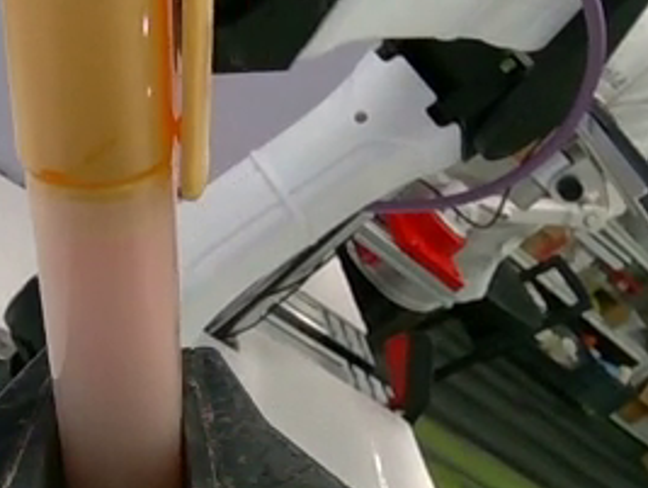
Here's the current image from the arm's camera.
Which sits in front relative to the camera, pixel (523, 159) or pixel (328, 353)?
pixel (523, 159)
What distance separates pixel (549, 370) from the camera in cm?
479.9 centimeters
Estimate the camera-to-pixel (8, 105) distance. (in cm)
74.6 centimeters
